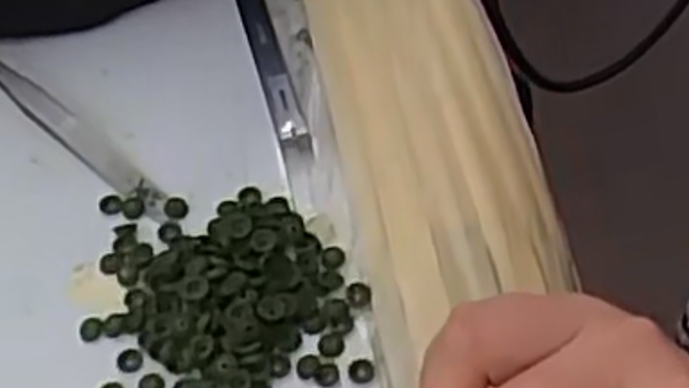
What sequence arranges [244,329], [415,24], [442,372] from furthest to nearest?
[415,24]
[244,329]
[442,372]

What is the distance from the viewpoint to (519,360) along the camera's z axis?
284 millimetres

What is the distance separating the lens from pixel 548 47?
1.743 m

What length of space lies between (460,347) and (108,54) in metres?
0.223

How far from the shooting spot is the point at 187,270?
35.8 centimetres

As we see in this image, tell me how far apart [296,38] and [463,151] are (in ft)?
0.297

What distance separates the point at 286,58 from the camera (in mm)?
434

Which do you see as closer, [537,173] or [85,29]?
[537,173]

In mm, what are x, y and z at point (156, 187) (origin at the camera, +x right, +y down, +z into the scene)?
(-66, -2, 398)

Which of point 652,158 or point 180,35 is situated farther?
point 652,158

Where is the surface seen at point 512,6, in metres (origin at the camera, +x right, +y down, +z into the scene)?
(0.250, -0.279, 1.691)

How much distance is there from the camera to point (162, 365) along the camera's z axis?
35.1 cm

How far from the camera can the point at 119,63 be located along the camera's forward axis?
44.1 cm

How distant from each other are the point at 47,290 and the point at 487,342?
159 millimetres

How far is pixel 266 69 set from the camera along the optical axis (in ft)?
1.360

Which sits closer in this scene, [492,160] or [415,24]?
[492,160]

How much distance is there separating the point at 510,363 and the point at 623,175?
61.37 inches

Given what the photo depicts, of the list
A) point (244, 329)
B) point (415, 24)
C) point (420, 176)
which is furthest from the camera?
point (415, 24)

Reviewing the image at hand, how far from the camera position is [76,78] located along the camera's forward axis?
436 mm

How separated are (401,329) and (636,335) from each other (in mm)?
85

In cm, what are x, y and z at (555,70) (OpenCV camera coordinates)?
(32.2, -18.8, 173.1)

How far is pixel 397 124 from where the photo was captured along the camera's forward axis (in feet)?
1.300

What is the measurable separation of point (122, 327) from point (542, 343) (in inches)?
5.60
